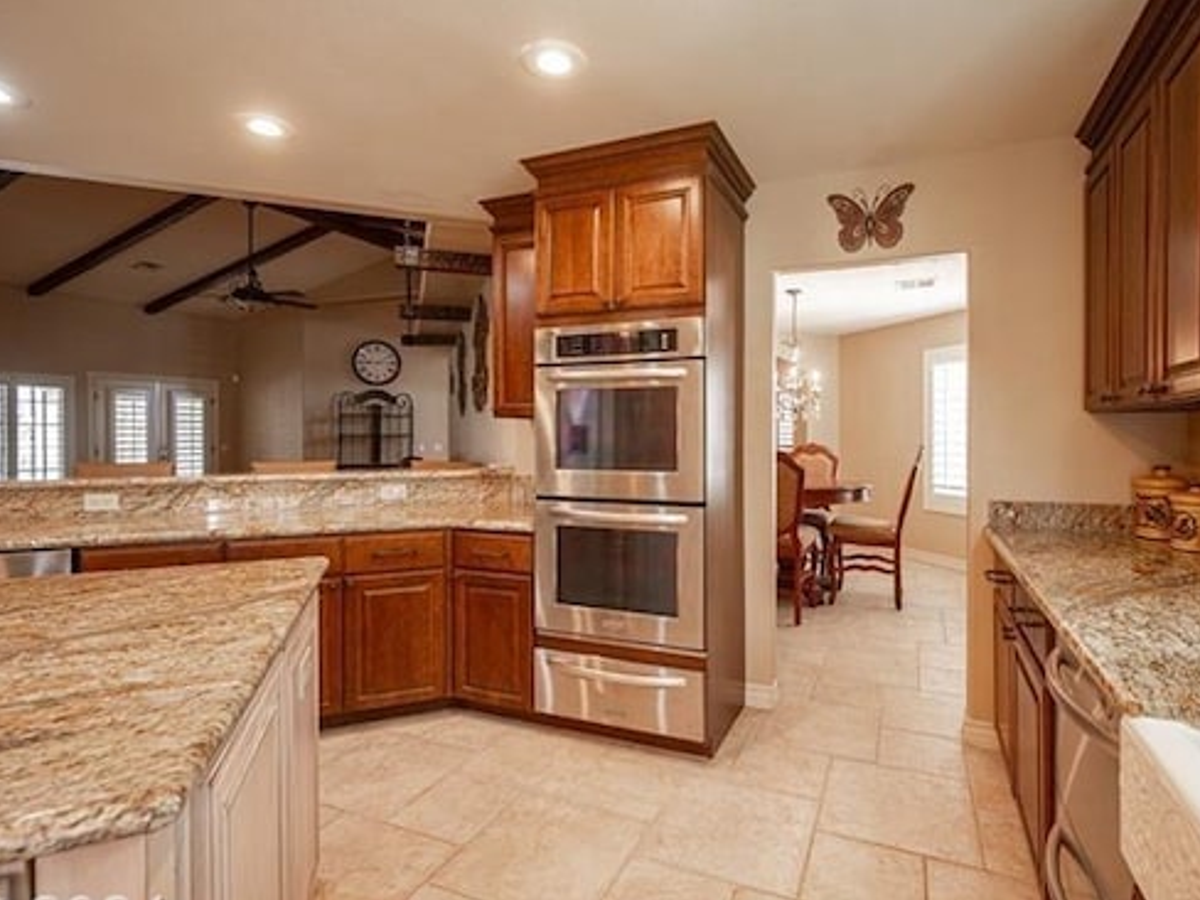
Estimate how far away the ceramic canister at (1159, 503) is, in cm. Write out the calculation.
Edge pixels: (1164, 464), (1143, 539)
Physical size: about 27.4 cm
Size in the image = sqrt((1164 - 1143)^2 + (539 - 464)^2) = 78 px
Focal length: about 620 px
Depth = focal length * physical size / size in the image = 620 * 27.4 / 78 = 217.8 cm
